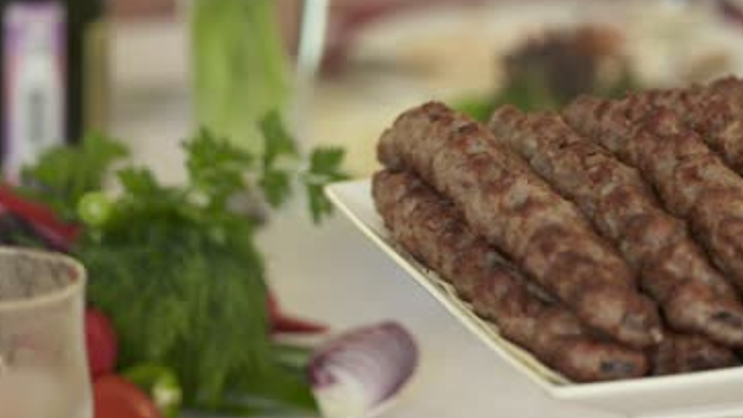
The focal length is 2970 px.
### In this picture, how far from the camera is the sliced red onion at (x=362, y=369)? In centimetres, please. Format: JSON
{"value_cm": 171.4}

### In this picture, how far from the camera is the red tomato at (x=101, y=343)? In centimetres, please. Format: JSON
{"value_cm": 168.3}

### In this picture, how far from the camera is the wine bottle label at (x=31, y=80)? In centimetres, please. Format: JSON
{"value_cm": 245.0}

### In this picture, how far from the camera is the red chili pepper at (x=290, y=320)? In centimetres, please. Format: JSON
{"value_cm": 184.8}

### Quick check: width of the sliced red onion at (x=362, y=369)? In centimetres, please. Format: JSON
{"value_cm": 4.4}

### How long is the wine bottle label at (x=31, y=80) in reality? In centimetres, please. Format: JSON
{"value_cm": 14.9}

